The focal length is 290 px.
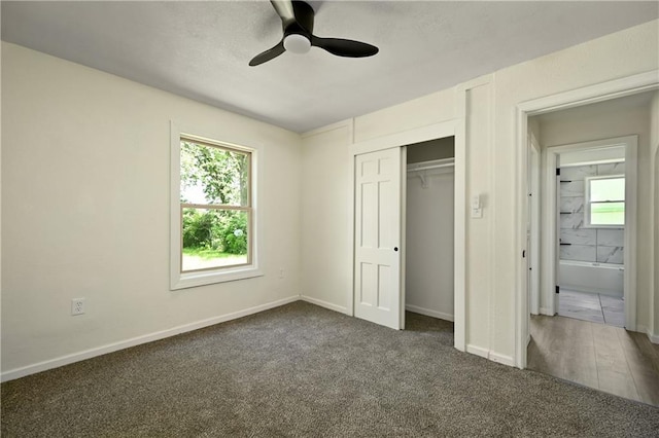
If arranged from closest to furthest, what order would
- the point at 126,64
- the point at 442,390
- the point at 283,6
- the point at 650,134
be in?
the point at 283,6, the point at 442,390, the point at 126,64, the point at 650,134

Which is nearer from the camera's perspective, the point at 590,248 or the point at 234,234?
the point at 234,234

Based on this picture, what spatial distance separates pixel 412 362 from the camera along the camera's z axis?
8.20 ft

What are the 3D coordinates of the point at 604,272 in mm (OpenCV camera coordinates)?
(4788, 940, 4992)

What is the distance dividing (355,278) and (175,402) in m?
2.31

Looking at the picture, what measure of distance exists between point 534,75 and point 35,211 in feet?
13.7

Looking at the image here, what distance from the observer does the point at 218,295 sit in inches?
136

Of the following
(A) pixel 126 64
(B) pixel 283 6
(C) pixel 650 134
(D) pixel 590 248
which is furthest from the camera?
(D) pixel 590 248

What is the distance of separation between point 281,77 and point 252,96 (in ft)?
1.81

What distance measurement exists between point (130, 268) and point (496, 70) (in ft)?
12.6

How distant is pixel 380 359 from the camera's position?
256 cm

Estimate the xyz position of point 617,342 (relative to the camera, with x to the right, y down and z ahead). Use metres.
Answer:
(2.93, 1.26, 2.92)

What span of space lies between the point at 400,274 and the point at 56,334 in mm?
3225

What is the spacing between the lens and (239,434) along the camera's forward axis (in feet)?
5.41

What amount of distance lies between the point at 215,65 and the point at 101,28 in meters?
0.77

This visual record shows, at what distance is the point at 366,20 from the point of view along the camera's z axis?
1.90 m

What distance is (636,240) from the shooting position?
3.21 m

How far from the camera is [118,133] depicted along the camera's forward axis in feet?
8.88

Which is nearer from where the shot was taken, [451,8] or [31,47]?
[451,8]

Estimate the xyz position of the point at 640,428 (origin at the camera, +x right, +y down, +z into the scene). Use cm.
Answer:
(185, 124, 170)

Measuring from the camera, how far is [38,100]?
231cm

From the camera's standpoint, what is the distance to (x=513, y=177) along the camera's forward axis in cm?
244

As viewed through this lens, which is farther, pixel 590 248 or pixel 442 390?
pixel 590 248
